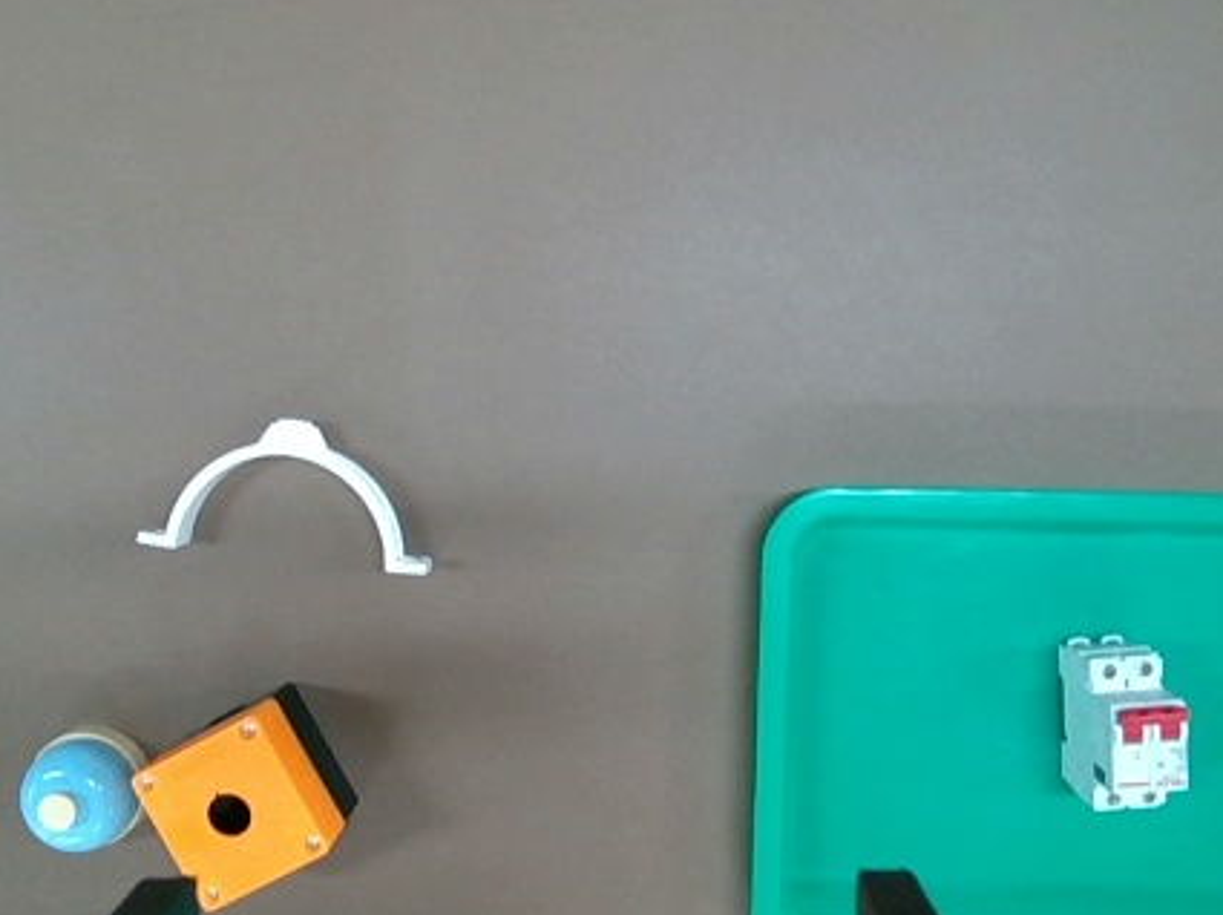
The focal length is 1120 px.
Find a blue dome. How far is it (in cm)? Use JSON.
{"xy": [76, 789], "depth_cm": 56.4}
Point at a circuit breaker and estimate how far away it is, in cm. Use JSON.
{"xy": [1120, 720], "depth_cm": 51.7}
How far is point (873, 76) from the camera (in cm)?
55.6
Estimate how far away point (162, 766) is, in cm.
53.9
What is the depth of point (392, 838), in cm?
60.5
